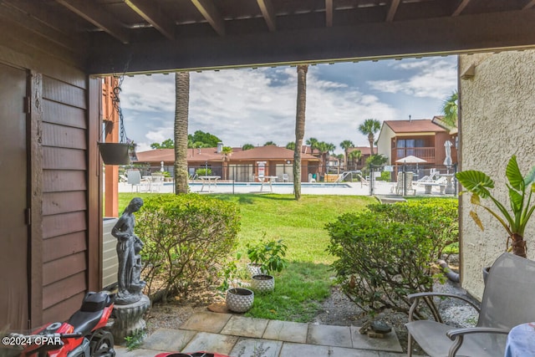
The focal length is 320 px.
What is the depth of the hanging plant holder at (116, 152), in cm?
277.0
